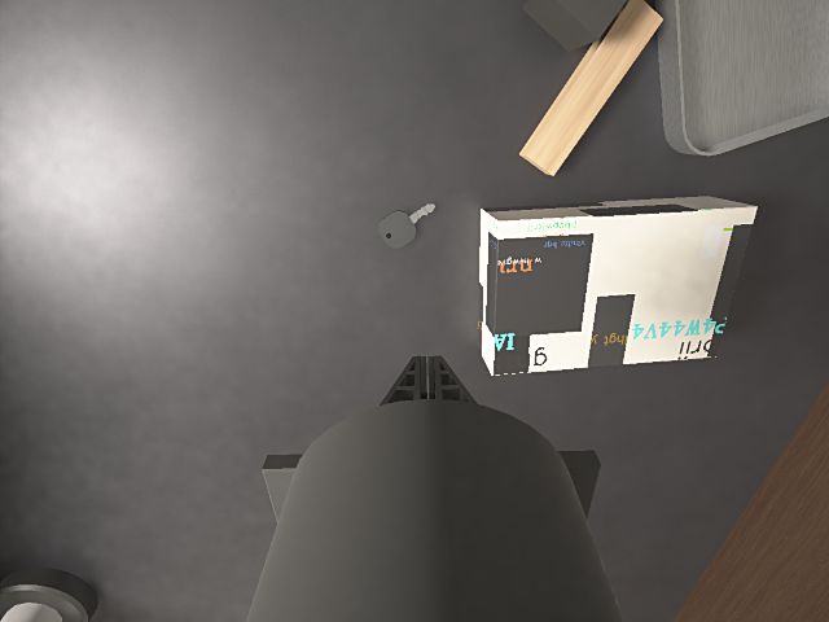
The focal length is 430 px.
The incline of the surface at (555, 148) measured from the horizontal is 0°.
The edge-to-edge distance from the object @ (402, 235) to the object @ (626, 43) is 69 mm.
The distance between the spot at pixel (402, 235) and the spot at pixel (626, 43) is 186 mm.
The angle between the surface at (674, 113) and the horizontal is 90°.
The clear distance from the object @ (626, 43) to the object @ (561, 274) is 22 mm.
